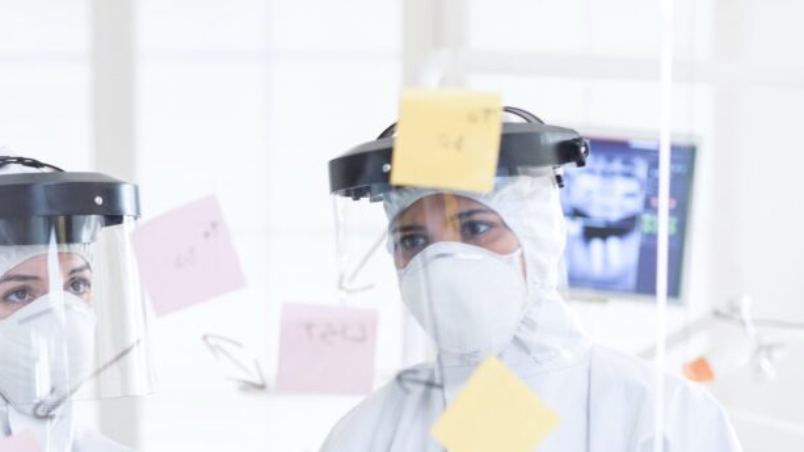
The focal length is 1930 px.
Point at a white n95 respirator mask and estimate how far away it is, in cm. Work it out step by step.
Position in the image: (466, 296)
Endpoints: (402, 270), (521, 321)
Size in the image = √((521 - 402)² + (321 - 270)²) = 129 px
Actual size ≈ 14.3 cm
Distance from the camera = focal length · actual size / size in the image = 1930 · 14.3 / 129 = 213.9 cm
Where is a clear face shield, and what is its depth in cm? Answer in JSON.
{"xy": [42, 284], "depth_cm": 213.0}
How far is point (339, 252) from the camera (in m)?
2.238
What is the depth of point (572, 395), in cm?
216.9
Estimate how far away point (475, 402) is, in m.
2.137
